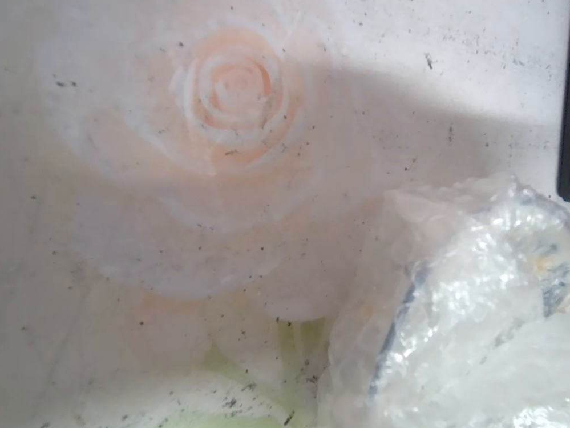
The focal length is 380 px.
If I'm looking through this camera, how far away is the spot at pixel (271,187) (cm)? 12.7 centimeters
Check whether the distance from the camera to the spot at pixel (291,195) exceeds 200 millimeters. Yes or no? no
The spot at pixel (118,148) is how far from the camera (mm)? 110 millimeters
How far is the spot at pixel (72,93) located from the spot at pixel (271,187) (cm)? 5.3 centimeters
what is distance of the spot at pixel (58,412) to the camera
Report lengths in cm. 10.7 centimeters
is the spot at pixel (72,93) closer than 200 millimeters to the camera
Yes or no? yes
